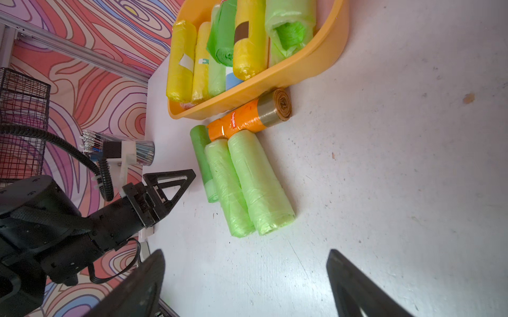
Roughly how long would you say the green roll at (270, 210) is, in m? 0.137
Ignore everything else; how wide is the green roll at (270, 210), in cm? 4.9
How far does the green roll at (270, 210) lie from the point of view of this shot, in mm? 217
